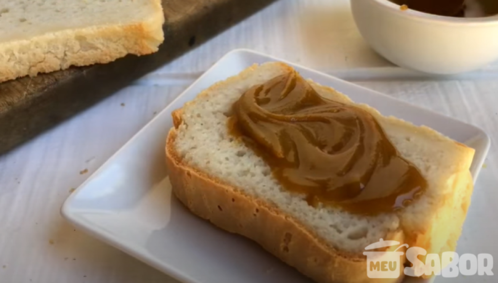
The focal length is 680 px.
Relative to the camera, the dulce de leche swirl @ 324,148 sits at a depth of 24 cm.
